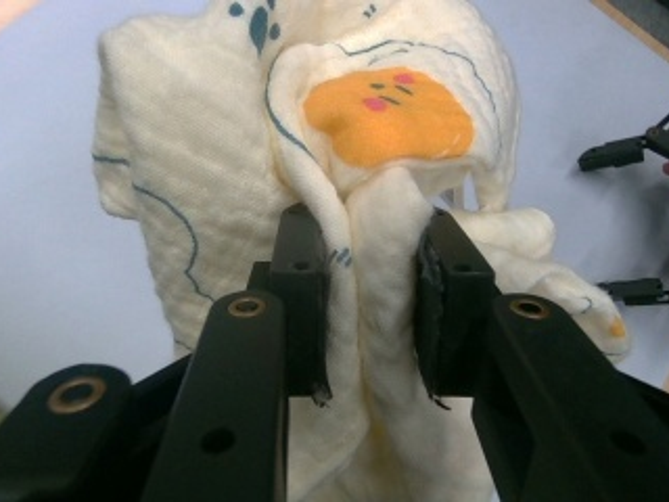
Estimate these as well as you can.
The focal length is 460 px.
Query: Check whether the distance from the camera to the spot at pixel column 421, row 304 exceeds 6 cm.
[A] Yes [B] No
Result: [A] Yes
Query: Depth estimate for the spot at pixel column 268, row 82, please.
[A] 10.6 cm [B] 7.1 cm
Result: [A] 10.6 cm
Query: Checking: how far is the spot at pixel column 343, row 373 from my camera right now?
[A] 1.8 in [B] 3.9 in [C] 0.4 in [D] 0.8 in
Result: [B] 3.9 in
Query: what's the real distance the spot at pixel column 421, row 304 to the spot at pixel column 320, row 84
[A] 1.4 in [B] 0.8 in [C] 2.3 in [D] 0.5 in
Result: [C] 2.3 in
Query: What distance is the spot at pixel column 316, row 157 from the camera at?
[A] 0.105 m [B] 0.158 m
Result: [A] 0.105 m
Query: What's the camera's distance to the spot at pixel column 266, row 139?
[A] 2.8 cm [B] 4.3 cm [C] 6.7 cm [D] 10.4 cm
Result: [D] 10.4 cm
